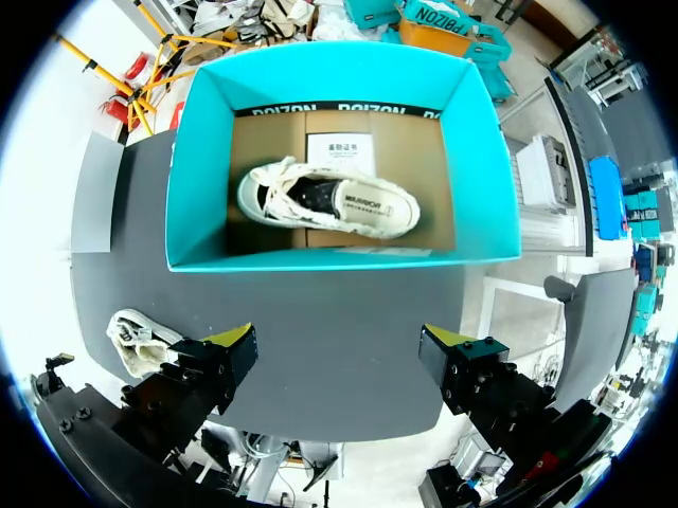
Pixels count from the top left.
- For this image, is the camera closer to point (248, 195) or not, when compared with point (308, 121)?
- Yes
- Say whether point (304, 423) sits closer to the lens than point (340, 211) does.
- No
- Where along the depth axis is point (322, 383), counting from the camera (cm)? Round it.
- 35 centimeters from the camera.
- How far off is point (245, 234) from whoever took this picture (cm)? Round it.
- Estimated at 34 centimeters.
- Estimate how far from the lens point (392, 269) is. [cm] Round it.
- It's roughly 35 centimeters from the lens.
